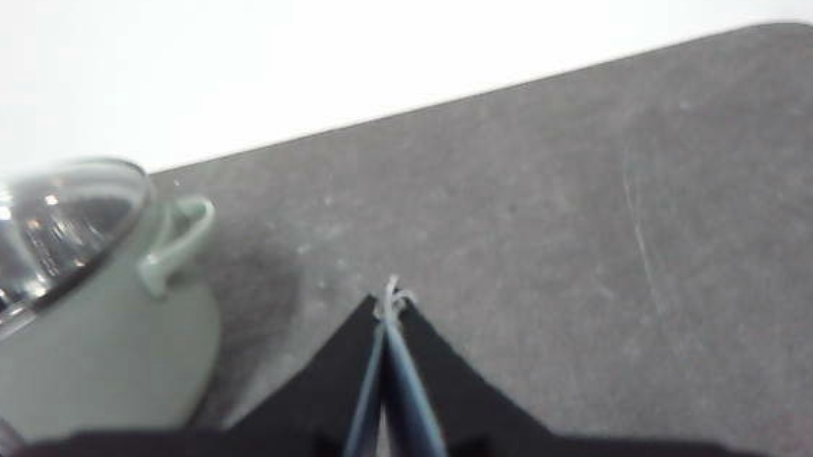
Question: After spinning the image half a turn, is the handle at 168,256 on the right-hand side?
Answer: yes

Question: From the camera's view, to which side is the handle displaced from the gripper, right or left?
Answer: left

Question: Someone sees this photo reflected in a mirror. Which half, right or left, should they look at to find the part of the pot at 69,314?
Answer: right

